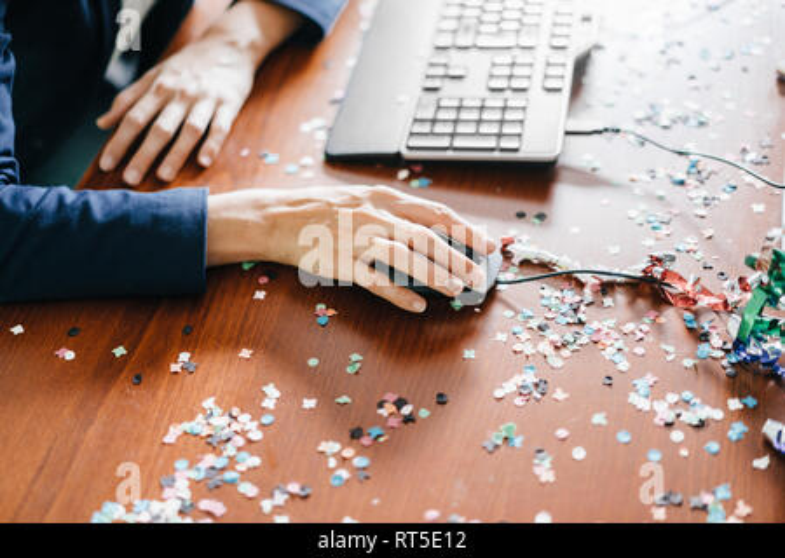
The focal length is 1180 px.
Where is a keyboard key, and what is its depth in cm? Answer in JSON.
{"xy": [475, 143], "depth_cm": 88.4}
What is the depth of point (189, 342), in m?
0.804
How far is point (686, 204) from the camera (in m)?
0.845
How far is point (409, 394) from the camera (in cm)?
76.0
